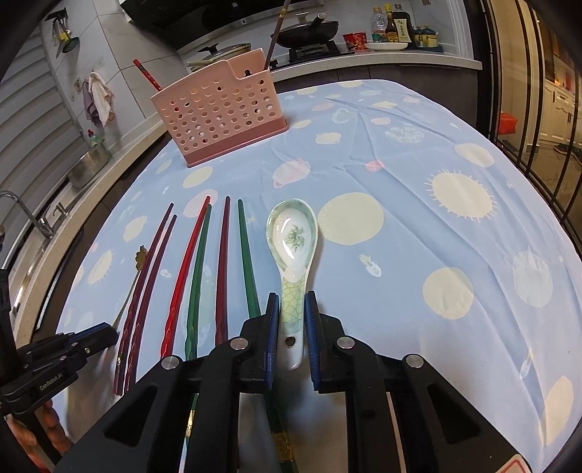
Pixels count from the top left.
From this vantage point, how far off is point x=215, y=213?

0.222 m

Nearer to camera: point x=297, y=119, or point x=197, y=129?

Point x=197, y=129

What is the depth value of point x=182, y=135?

0.295 m

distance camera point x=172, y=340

0.138 m

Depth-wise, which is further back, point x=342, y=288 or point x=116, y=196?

Point x=116, y=196

